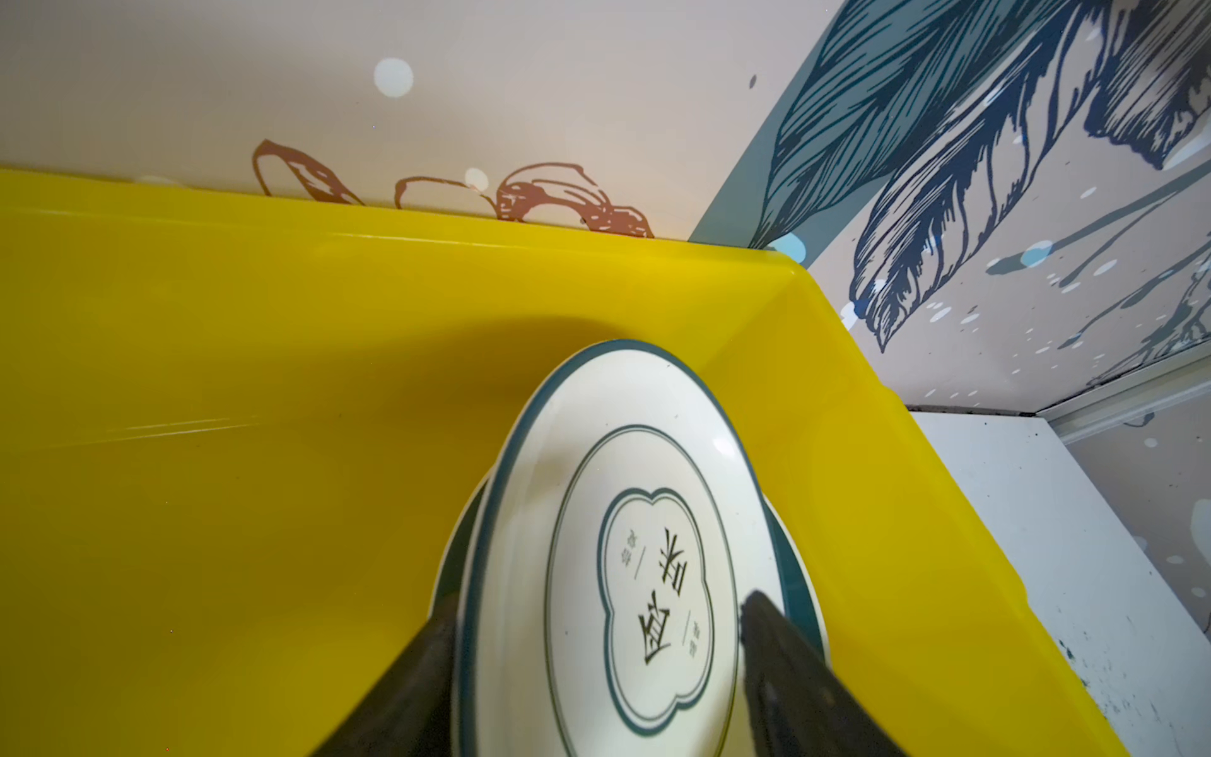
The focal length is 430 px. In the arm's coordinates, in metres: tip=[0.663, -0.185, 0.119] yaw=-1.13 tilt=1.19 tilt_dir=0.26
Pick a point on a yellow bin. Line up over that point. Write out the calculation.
Yellow bin: at (262, 328)
Spot straight below the gripper: (497, 667)
Error right in the image ~ -0.098 m
Error up in the image ~ 0.072 m
Image right, in the arm's axes = (cos(yaw), sin(yaw)) = (cos(-1.13), sin(-1.13)) = (0.427, -0.904)
Image up, in the arm's axes = (-sin(yaw), cos(yaw)) = (0.904, 0.427)
Move = error right * image right + error up * image up = -0.098 * (0.427, -0.904) + 0.072 * (0.904, 0.427) = (0.023, 0.119) m
New position = tip + move = (0.663, -0.185) + (0.023, 0.119) = (0.686, -0.066) m
Distance to move = sqrt(0.023**2 + 0.119**2) = 0.121 m
Lined up before moving (within 0.02 m)? 0.121 >= 0.02, so no
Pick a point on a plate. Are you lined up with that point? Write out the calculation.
Plate: at (655, 459)
Spot straight below the gripper: (497, 667)
Error right in the image ~ 0.028 m
Error up in the image ~ 0.049 m
Image right, in the arm's axes = (cos(yaw), sin(yaw)) = (cos(-1.13), sin(-1.13)) = (0.427, -0.904)
Image up, in the arm's axes = (-sin(yaw), cos(yaw)) = (0.904, 0.427)
Move = error right * image right + error up * image up = 0.028 * (0.427, -0.904) + 0.049 * (0.904, 0.427) = (0.056, -0.004) m
New position = tip + move = (0.663, -0.185) + (0.056, -0.004) = (0.719, -0.189) m
Distance to move = sqrt(0.056**2 + (-0.004)**2) = 0.056 m
Lined up (within 0.02 m)? 0.056 >= 0.02, so no
